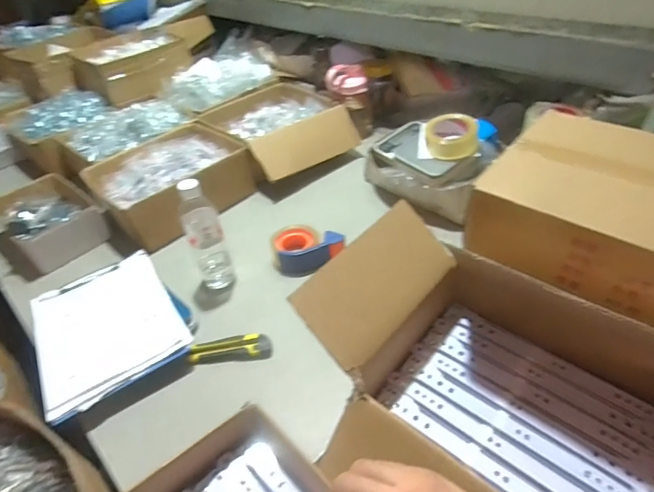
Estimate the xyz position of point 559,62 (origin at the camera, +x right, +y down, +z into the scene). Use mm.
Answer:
(483, -379, 872)

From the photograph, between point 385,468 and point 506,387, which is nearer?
point 385,468

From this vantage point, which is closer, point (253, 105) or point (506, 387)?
point (506, 387)

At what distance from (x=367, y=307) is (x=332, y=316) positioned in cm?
4.9

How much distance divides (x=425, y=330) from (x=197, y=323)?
0.414 m

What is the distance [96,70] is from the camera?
4.310 feet

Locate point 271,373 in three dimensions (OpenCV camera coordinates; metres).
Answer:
(-0.090, 0.207, 0.680)

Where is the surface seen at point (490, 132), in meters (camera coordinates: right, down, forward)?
(0.368, -0.257, 0.949)

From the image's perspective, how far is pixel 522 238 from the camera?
514 mm

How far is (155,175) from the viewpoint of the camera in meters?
1.016

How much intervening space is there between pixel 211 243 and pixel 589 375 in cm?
61.6

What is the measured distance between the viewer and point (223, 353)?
0.702m

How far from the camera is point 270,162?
104.7cm

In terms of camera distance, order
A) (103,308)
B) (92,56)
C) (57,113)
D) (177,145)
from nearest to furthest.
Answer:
(103,308)
(177,145)
(57,113)
(92,56)

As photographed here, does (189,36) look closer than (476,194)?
No

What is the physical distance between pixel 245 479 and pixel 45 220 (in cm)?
75.7

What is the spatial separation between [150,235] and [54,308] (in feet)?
0.760

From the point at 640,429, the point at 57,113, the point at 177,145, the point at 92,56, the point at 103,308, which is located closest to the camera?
the point at 640,429

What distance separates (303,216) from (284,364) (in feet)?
1.402

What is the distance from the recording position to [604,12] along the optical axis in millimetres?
788

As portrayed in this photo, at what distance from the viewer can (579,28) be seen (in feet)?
2.594

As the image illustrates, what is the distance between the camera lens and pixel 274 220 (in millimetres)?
1011

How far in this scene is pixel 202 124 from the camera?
3.767 ft
